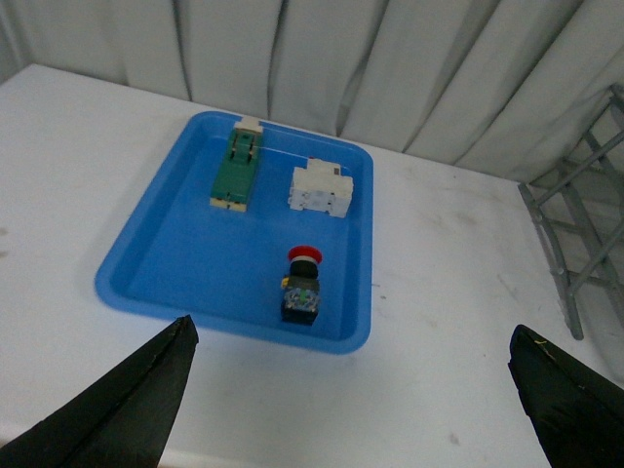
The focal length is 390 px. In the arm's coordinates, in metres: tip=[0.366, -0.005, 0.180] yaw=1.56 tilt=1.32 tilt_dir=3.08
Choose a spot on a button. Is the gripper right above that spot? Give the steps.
Button: pixel (301, 287)
Spot straight below the gripper: below the picture
Offset right in the picture ≈ 0.030 m
Offset up in the picture ≈ 0.183 m
Picture right, in the arm's axes = (cos(yaw), sin(yaw)) = (cos(1.56), sin(1.56)) = (0.011, 1.000)
Picture up, in the arm's axes = (-sin(yaw), cos(yaw)) = (-1.000, 0.011)
Move = offset right * picture right + offset up * picture up = 0.030 * (0.011, 1.000) + 0.183 * (-1.000, 0.011) = (-0.183, 0.032) m
New position = tip + move = (0.366, -0.005) + (-0.183, 0.032) = (0.183, 0.027) m
Distance to move = sqrt((-0.183)^2 + 0.032^2) = 0.186 m
Lined up (within 0.02 m)? 0.186 >= 0.02, so no
